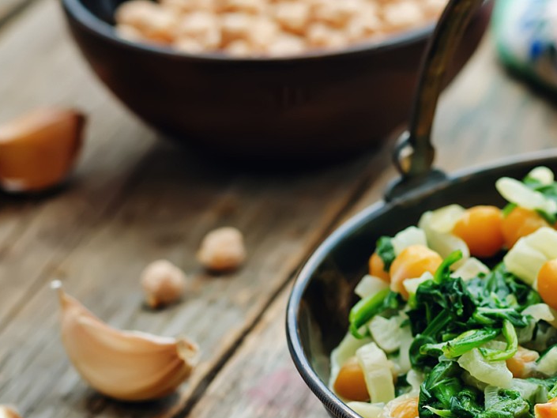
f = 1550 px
**does the chopped onion piece @ column 376, row 372 exceed 370 millimetres in distance from the camera**
No.

**Could you estimate how far the garlic clove @ column 122, row 355 is from the camera? Answer in a sentence.**
The garlic clove @ column 122, row 355 appears at a camera distance of 334 millimetres.

**How much distance separates the camera from the spot at pixel column 131, row 82? Answer in a sentence.**
In camera coordinates, the spot at pixel column 131, row 82 has a depth of 401 millimetres.

**Give me the depth of the spot at pixel column 249, row 99. Answer in a sentence.**
From the viewpoint of this photo, the spot at pixel column 249, row 99 is 398 millimetres away.

**What's the depth to the spot at pixel column 497, row 409? Answer in a sentence.**
Along the camera's viewing axis, the spot at pixel column 497, row 409 is 273 millimetres out.

**Kindly provide the distance between the garlic clove @ column 122, row 355 and the chopped onion piece @ column 376, row 372. Answer in a sentence.**
Measured point to point, the garlic clove @ column 122, row 355 and the chopped onion piece @ column 376, row 372 are 70 millimetres apart.

**Could you work out the distance between the spot at pixel column 412, row 271 and the spot at pixel column 131, row 82? Answer in a sentence.**
The vector from the spot at pixel column 412, row 271 to the spot at pixel column 131, row 82 has a length of 133 millimetres.

